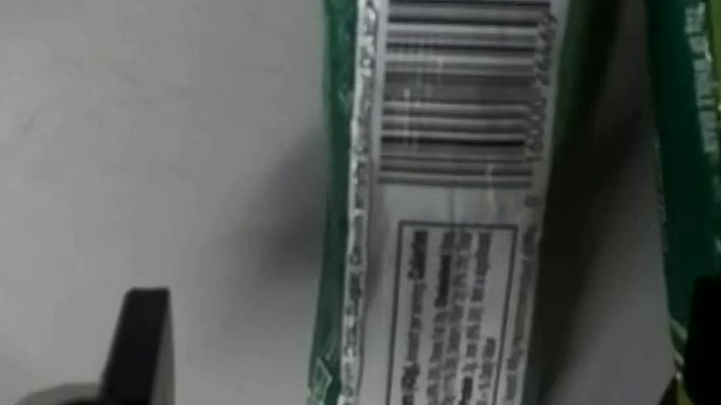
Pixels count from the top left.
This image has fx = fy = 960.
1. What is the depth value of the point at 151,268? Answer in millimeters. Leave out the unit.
189
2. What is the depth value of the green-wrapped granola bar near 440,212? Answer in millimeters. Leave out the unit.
159
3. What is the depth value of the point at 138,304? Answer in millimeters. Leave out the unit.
145
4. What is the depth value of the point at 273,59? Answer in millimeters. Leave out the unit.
178
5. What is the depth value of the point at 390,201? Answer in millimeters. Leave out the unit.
158
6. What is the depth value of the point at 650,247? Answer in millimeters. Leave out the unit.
192
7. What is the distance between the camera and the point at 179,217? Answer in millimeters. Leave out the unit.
186
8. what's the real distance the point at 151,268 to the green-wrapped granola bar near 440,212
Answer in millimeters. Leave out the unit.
63
